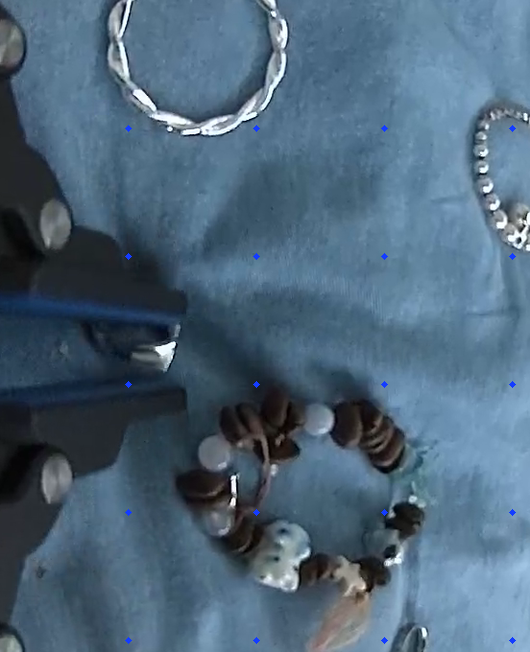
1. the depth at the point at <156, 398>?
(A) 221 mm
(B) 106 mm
(B) 106 mm
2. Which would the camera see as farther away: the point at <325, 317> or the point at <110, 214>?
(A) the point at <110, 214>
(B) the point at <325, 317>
(B) the point at <325, 317>
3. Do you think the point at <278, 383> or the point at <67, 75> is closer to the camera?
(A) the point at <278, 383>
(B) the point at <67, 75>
(B) the point at <67, 75>
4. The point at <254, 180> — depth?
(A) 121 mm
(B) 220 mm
(A) 121 mm
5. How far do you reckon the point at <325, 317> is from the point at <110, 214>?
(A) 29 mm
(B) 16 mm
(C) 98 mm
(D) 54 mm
(D) 54 mm
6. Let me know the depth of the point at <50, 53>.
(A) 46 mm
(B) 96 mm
(B) 96 mm
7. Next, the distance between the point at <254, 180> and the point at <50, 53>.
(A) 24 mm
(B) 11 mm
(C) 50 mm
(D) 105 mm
(C) 50 mm
